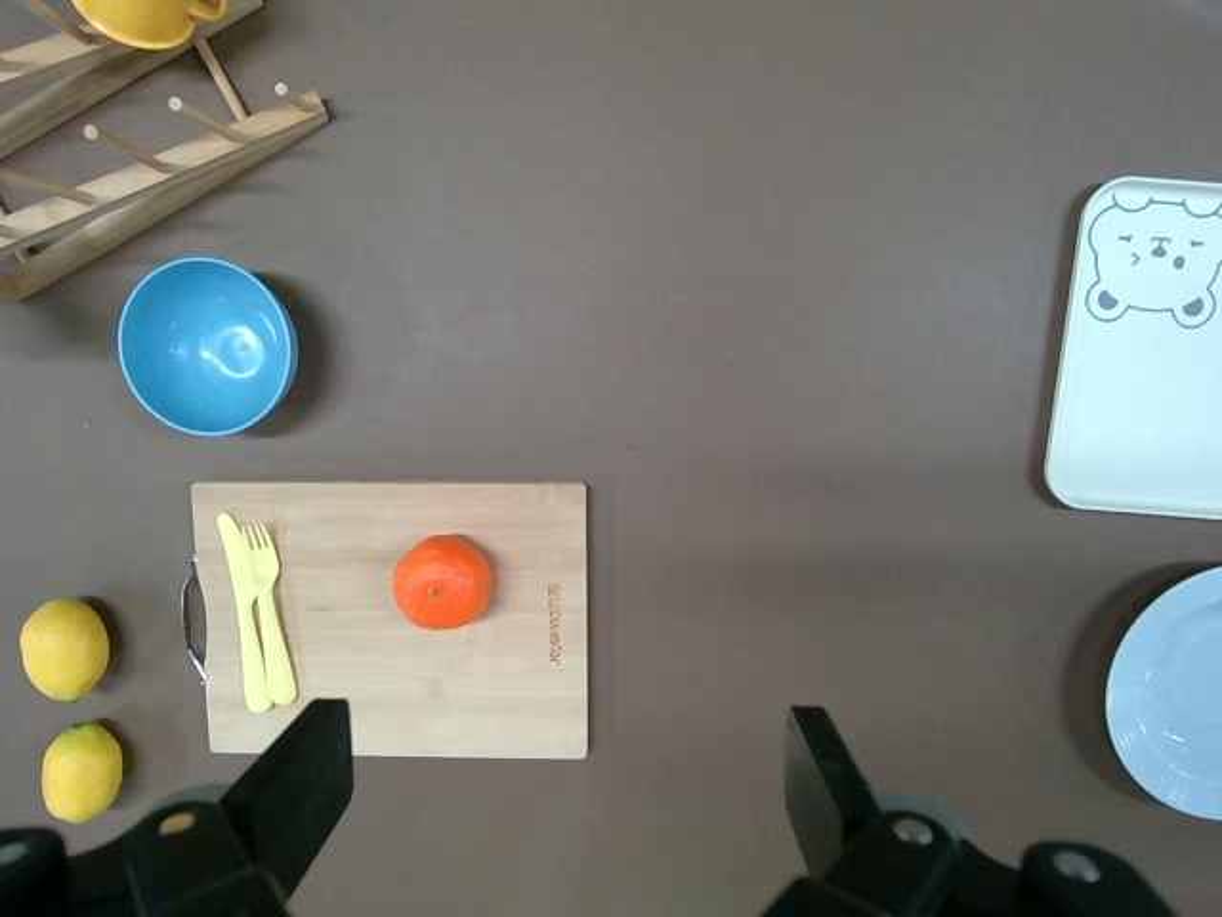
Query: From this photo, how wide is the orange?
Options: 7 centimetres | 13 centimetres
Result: 7 centimetres
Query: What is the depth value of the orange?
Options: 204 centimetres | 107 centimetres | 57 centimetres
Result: 57 centimetres
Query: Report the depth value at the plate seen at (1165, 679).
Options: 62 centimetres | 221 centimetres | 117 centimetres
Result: 62 centimetres
